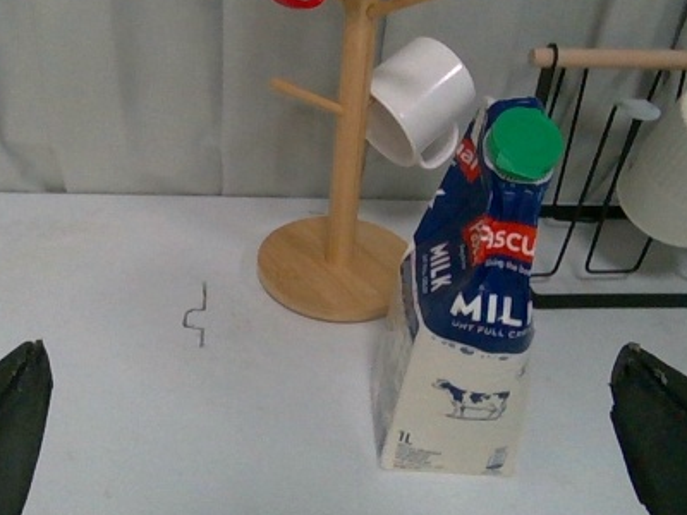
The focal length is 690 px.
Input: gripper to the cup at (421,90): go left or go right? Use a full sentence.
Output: To line up with the cup at (421,90), the gripper must shift right.
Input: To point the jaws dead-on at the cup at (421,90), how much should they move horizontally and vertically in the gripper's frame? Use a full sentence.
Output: The alignment correction needed for the cup at (421,90) in the end effector's frame is 10 cm right and 10 cm down.
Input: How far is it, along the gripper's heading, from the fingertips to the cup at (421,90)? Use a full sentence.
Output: In the pointing direction, the distance still to close between the jaws and the cup at (421,90) is 36 cm.
